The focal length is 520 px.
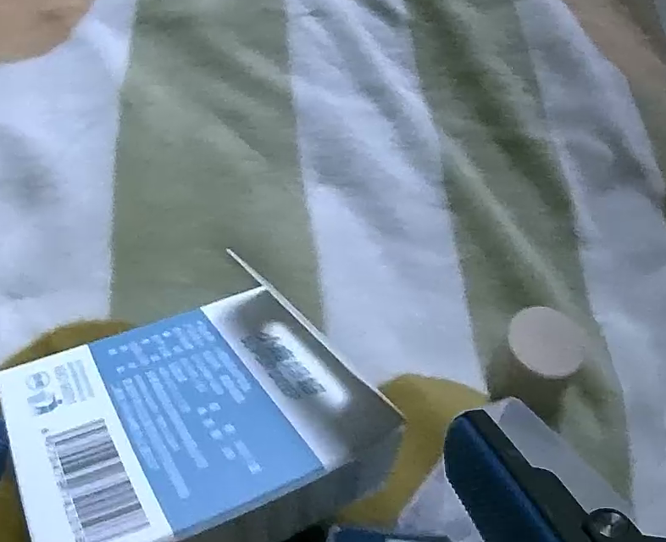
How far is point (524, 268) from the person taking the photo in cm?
21.0

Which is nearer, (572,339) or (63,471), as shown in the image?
(63,471)

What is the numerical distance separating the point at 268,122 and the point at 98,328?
0.105m

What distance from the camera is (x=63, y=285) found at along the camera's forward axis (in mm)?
147

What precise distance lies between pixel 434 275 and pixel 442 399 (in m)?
0.051

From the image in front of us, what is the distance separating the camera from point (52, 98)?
0.174m

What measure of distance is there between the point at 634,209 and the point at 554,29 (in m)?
0.102

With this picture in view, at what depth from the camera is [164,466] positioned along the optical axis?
0.302 ft

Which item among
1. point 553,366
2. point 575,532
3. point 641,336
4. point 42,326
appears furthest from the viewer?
point 641,336

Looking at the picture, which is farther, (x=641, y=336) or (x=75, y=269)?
(x=641, y=336)

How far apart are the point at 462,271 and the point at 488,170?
53 millimetres

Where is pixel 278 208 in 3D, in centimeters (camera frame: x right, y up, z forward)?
(-2.0, 2.3, 18.8)

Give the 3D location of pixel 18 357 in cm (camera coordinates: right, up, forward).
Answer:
(-9.2, -2.6, 13.3)

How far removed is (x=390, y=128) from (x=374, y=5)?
70 mm

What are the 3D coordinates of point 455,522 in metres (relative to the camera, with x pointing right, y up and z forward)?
(0.039, -0.073, 0.141)

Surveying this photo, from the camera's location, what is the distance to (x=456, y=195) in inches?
8.46

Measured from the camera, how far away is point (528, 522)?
0.077 metres

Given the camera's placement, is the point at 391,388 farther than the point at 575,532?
Yes

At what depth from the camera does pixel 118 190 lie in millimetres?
168

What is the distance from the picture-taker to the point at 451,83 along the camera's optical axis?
0.231 metres

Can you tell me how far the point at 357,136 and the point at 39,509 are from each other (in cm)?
17.9

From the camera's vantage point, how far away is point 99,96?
0.593 feet

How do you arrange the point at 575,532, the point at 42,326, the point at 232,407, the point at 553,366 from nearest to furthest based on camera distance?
the point at 575,532, the point at 232,407, the point at 42,326, the point at 553,366
